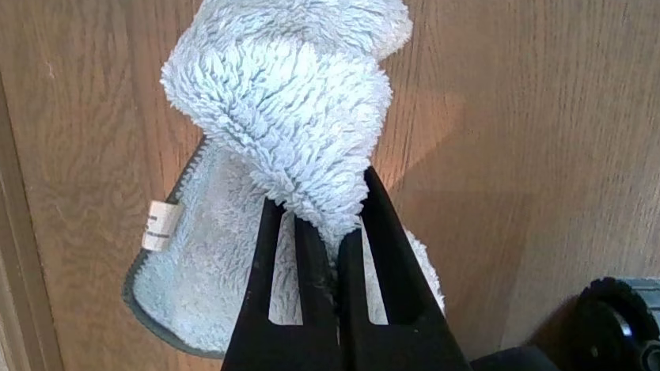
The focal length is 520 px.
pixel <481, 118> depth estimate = 47.7 centimeters.
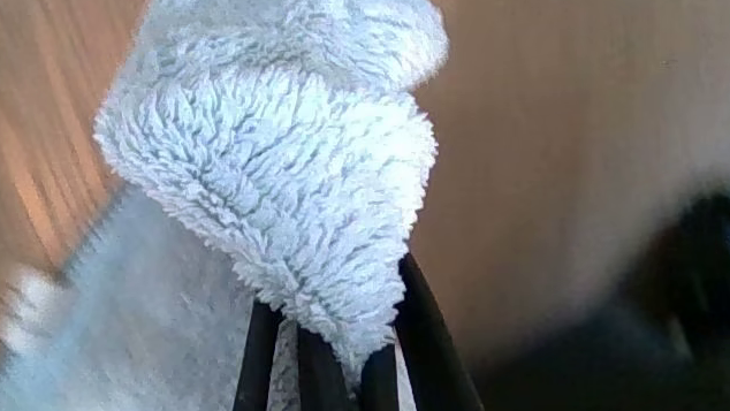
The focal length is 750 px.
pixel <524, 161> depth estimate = 50.3 centimeters.
